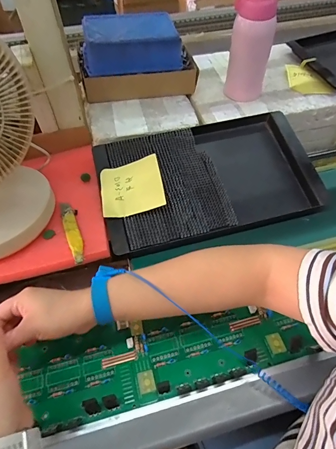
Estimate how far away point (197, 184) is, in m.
0.510
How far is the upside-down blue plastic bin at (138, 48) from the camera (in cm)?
62.0
